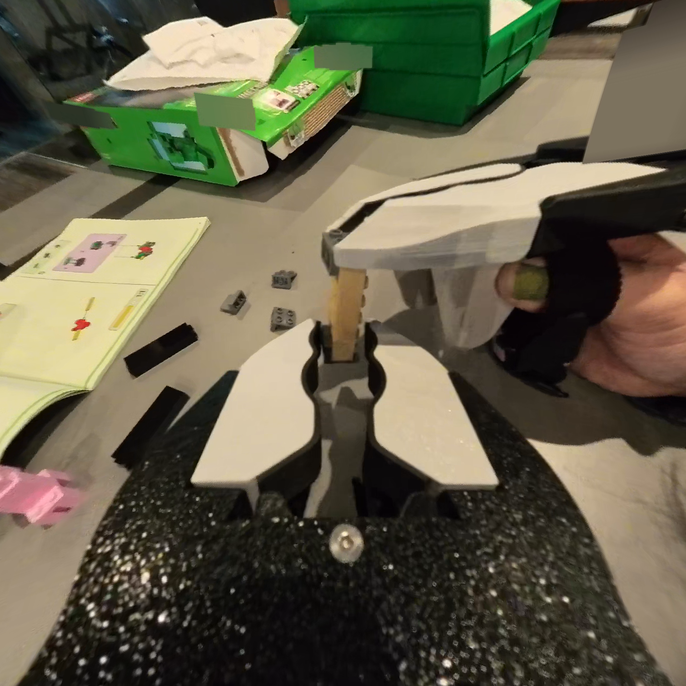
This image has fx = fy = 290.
Comparing the surface at (531, 98) with the green box near (178, 148), the nearer to the camera is the green box near (178, 148).
Taking depth into account, the booklet near (74, 297) and the green box near (178, 148) are 207mm apart.
The distance between the lens and the booklet near (74, 297) is 263mm.
Seen from the camera, of the surface at (31, 443) and the worktop near (297, 208) the further one is the worktop near (297, 208).
